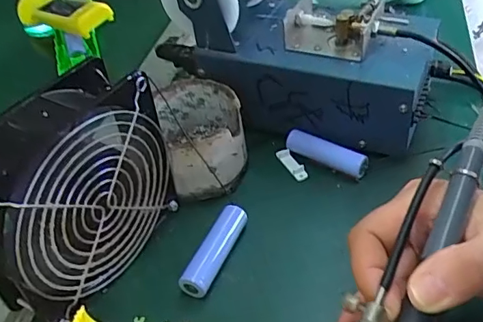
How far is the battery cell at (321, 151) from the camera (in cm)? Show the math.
Edges: (287, 135), (366, 169)
Physical size ~ 6.7 cm
Apparent size = sqrt((366 - 287)**2 + (169 - 135)**2) = 86 px
Focal length ~ 510 px
Distance = focal length * physical size / apparent size = 510 * 6.7 / 86 = 39.7 cm
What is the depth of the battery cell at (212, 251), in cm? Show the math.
Edges: (239, 206), (187, 294)
Physical size ~ 6.7 cm
Apparent size = sqrt((239 - 187)**2 + (294 - 206)**2) = 102 px
Distance = focal length * physical size / apparent size = 510 * 6.7 / 102 = 33.5 cm
